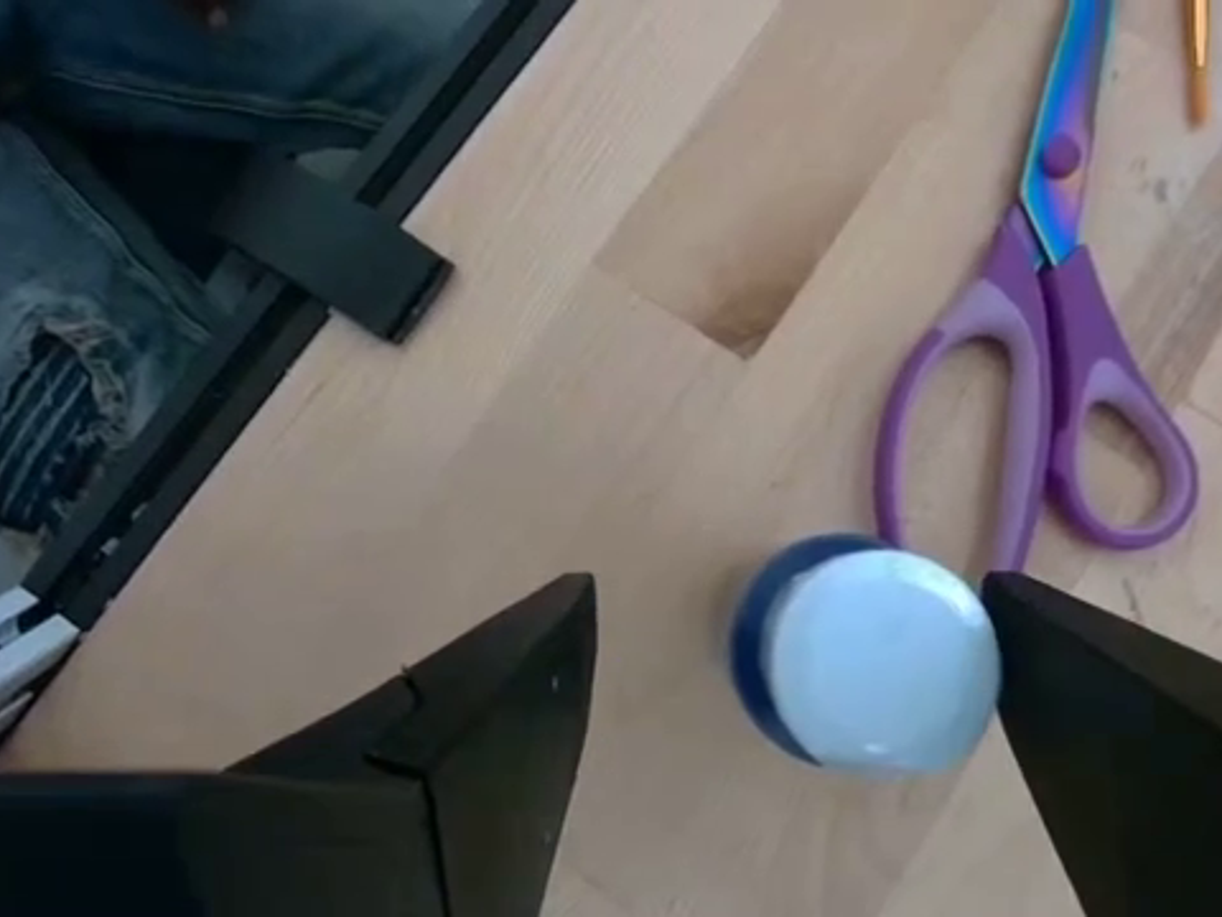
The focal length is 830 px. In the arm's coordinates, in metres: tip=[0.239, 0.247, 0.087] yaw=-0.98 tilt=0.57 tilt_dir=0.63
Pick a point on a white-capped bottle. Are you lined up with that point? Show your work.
White-capped bottle: at (869, 653)
Spot straight below the gripper: (785, 606)
Gap right in the picture ≈ 0.008 m
Gap up in the picture ≈ -0.006 m
Picture right, in the arm's axes = (cos(yaw), sin(yaw)) = (cos(-0.98), sin(-0.98)) = (0.557, -0.830)
Picture up, in the arm's axes = (-sin(yaw), cos(yaw)) = (0.830, 0.557)
Move = gap right * picture right + gap up * picture up = 0.008 * (0.557, -0.830) + (-0.006) * (0.830, 0.557) = (-0.001, -0.010) m
Target = tip + move = (0.239, 0.247) + (-0.001, -0.010) = (0.238, 0.237) m
Distance to move = sqrt((-0.001)^2 + (-0.010)^2) = 0.010 m
Lined up (within 0.02 m)? 0.010 < 0.02, so yes
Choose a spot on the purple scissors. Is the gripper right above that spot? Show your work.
Purple scissors: at (1060, 357)
Spot straight below the gripper: (785, 606)
Gap right in the picture ≈ 0.073 m
Gap up in the picture ≈ 0.063 m
Picture right, in the arm's axes = (cos(yaw), sin(yaw)) = (cos(-0.98), sin(-0.98)) = (0.557, -0.830)
Picture up, in the arm's axes = (-sin(yaw), cos(yaw)) = (0.830, 0.557)
Move = gap right * picture right + gap up * picture up = 0.073 * (0.557, -0.830) + 0.063 * (0.830, 0.557) = (0.093, -0.025) m
Target = tip + move = (0.239, 0.247) + (0.093, -0.025) = (0.332, 0.222) m
Distance to move = sqrt(0.093^2 + (-0.025)^2) = 0.096 m
Lined up (within 0.02 m)? 0.096 >= 0.02, so no
